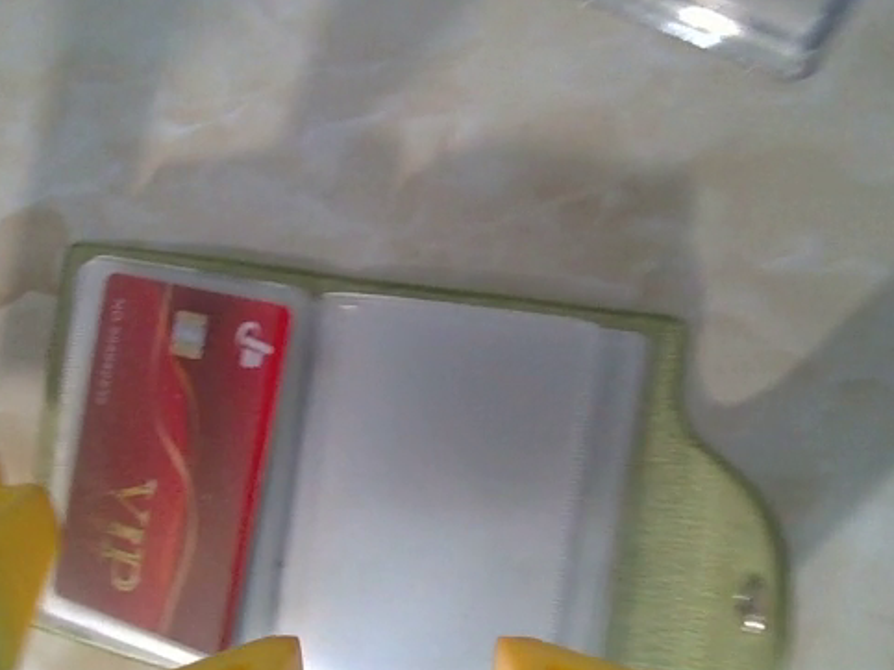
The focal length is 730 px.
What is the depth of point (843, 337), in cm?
15.2
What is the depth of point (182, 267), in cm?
18.4
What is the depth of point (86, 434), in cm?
18.6
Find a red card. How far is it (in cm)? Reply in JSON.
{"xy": [186, 371], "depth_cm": 17.6}
